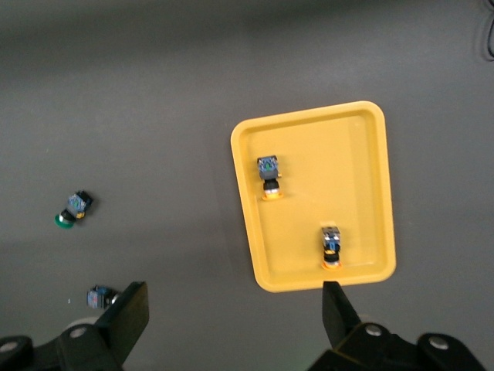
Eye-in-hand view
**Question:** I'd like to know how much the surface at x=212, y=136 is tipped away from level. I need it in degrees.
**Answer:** about 0 degrees

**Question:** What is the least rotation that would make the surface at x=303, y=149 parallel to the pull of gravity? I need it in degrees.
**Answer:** about 89 degrees

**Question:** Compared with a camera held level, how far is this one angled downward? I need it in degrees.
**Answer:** about 76 degrees

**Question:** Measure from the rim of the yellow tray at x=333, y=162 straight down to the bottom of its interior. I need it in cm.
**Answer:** about 2.8 cm

